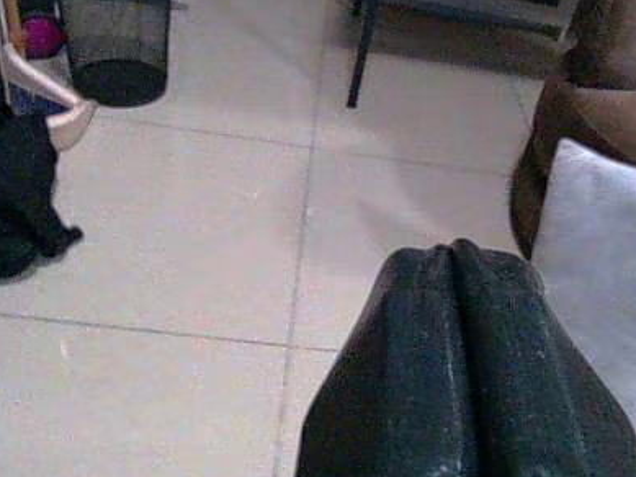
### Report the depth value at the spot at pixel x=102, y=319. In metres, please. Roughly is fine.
1.03 m

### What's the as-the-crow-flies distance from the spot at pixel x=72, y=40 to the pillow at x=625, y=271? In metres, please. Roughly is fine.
1.14 m

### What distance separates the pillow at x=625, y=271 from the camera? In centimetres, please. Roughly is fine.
86 cm

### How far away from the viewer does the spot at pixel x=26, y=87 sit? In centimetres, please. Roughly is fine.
126 cm

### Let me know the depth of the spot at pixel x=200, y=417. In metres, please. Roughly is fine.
0.93 m

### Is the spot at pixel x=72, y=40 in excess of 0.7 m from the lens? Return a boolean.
true

